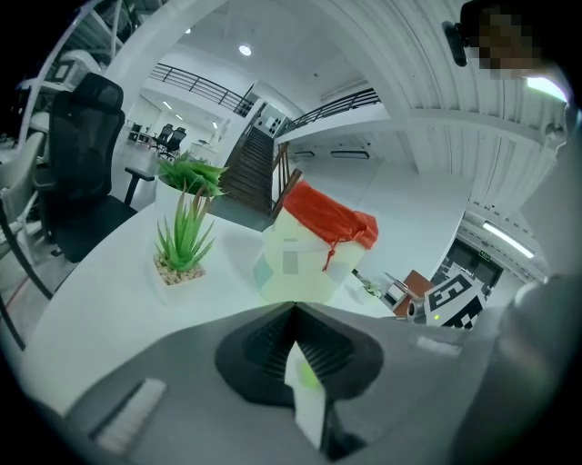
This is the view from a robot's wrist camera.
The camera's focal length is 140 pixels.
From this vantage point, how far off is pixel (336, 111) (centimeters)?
approx. 247.4 cm
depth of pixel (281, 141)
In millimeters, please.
approx. 4197 mm
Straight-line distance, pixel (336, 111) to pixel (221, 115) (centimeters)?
approx. 354.4 cm
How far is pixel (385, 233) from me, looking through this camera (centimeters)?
approx. 221.8 cm
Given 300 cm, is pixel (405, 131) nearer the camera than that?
yes
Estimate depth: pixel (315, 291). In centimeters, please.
approx. 19.2 cm
